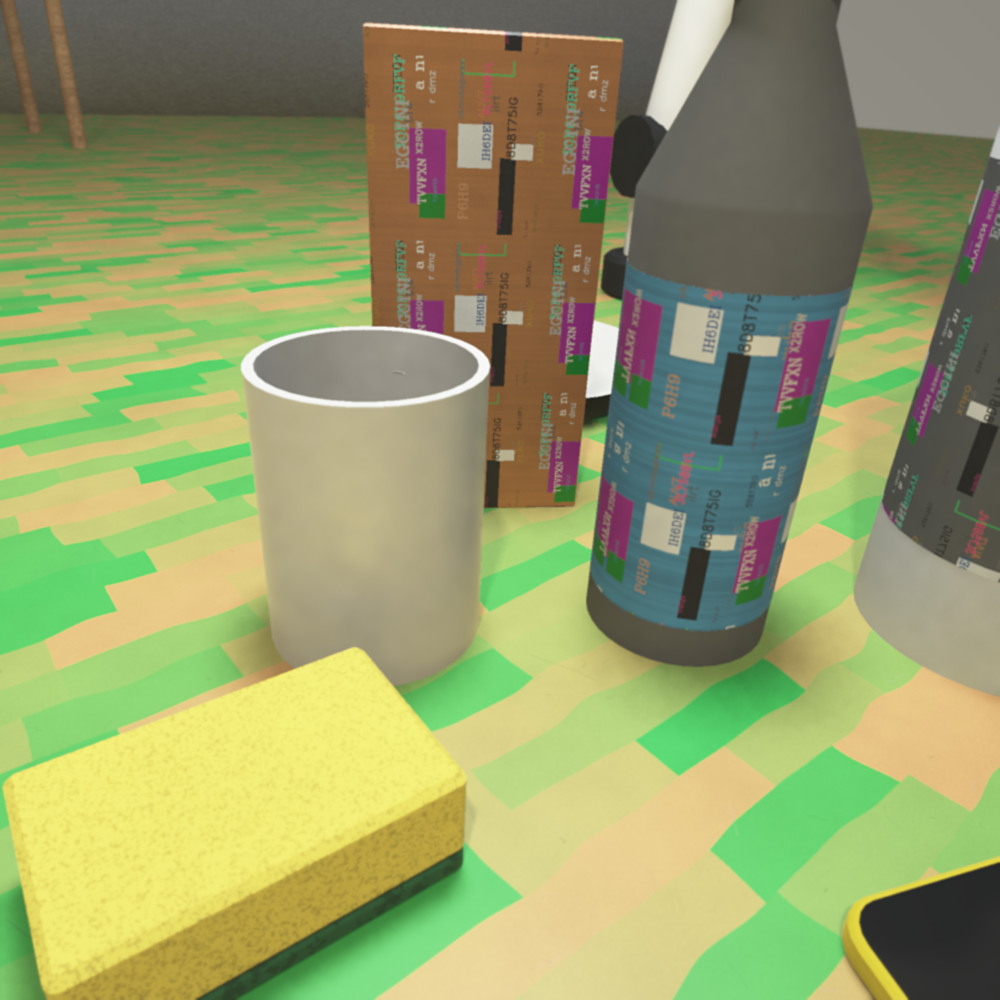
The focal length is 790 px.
1. Quick one: depth of the mug at [370, 493], in centimetres? Round it. Spell it out.
Twenty-one centimetres
2. Distance from the mug at [370, 493] to the sponge at [233, 836], in centimetres? Round it. Spell it out.
Nine centimetres
3. Given the sponge at [233, 836] and the box at [496, 223], return the one closer to the camera.
The sponge
4. Along the viewing direction, how far away is the spot at [298, 970], in centimetres? Round it. Spell it out.
Seventeen centimetres
5. What's the z-distance of the spot at [339, 895] from the camera, in centimetres? Round it. Spell it out.
Seventeen centimetres
6. How much greater is the camera distance to the spot at [668, 569] than to the spot at [234, 749], in centimetres? Round it. Spell it out.
Seven centimetres
7. I need to know which of the spot at [661, 358] and the spot at [482, 184] is farther from the camera.
The spot at [482, 184]
